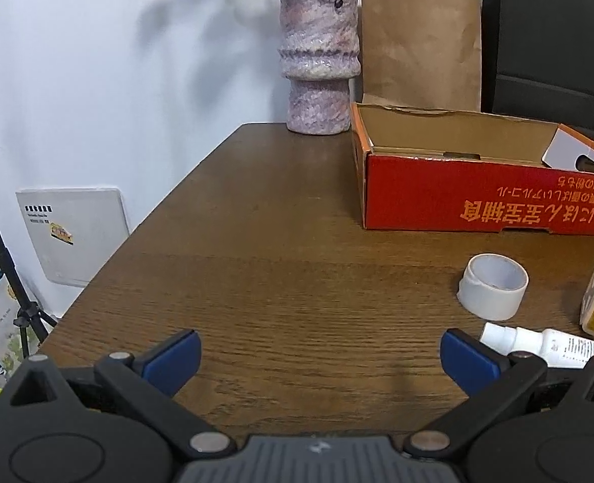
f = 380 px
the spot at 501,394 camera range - 71 mm
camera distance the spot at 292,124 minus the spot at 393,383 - 420 mm
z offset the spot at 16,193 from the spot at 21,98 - 155 mm
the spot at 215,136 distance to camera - 745 mm
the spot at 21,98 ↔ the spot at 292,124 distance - 768 mm
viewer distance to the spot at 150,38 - 649 mm
